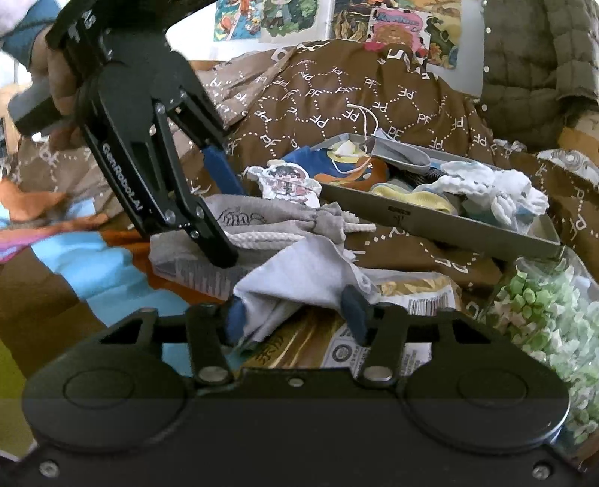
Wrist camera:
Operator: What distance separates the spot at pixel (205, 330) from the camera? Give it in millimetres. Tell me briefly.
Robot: Depth: 79 millimetres.
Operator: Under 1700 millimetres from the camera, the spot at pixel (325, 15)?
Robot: Yes.
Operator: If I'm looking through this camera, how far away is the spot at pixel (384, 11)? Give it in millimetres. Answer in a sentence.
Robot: That's 820 millimetres.
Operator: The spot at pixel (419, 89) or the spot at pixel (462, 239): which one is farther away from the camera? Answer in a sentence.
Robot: It would be the spot at pixel (419, 89).
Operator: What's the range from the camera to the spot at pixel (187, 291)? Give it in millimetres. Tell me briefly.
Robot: 187 millimetres, roughly.
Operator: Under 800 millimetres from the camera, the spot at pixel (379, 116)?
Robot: Yes.
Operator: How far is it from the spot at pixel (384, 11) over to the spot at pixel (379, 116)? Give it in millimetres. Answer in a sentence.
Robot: It's about 749 millimetres.
